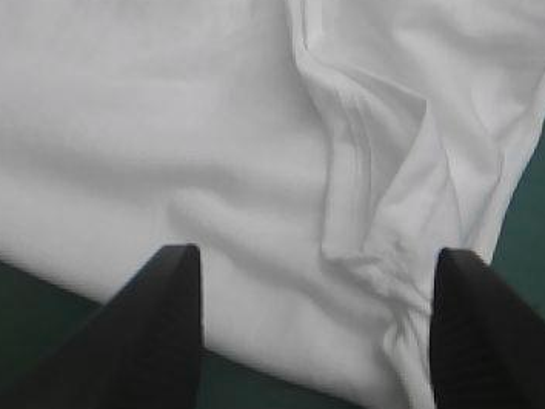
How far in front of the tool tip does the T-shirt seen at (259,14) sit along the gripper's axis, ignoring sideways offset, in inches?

9.1in.

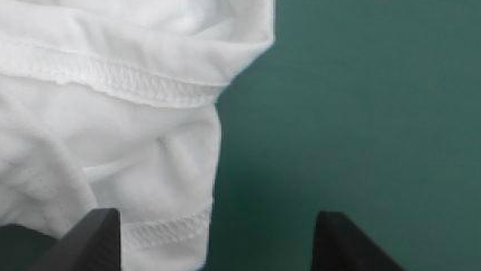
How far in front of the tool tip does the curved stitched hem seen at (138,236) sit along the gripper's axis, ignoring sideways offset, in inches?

1.3in.

